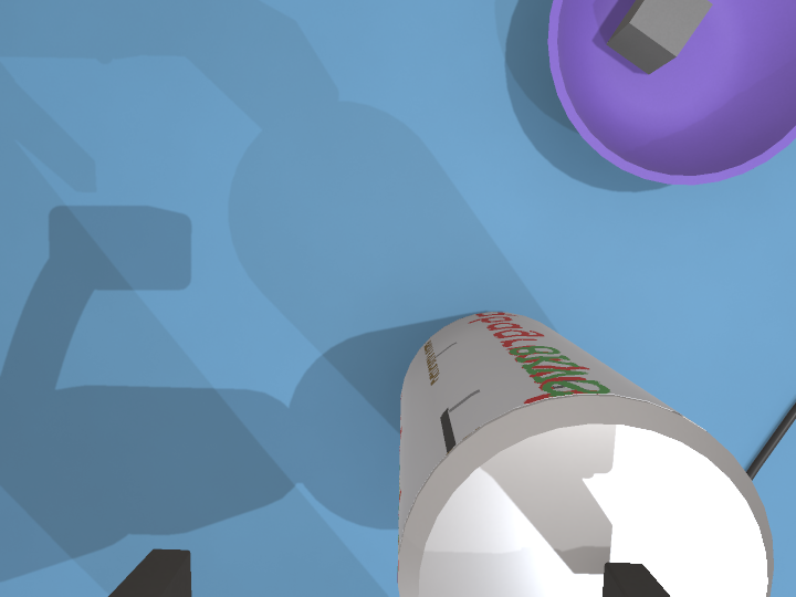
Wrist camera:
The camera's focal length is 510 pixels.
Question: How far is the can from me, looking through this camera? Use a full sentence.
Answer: From the lens, the can is about 0.094 m away.

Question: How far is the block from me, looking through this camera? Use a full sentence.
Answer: From the lens, the block is about 0.166 m away.

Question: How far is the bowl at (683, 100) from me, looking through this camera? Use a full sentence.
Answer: From the lens, the bowl is about 0.186 m away.

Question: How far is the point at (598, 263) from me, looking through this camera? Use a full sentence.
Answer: From the lens, the point at (598, 263) is about 0.199 m away.

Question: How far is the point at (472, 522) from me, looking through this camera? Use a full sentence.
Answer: From the lens, the point at (472, 522) is about 0.095 m away.

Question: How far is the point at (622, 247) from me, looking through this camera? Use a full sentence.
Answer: From the lens, the point at (622, 247) is about 0.198 m away.

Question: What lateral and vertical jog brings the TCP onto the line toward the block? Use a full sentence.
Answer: The gripper is lined up with the block once it moves 0.083 m to the right and 0.127 m up.

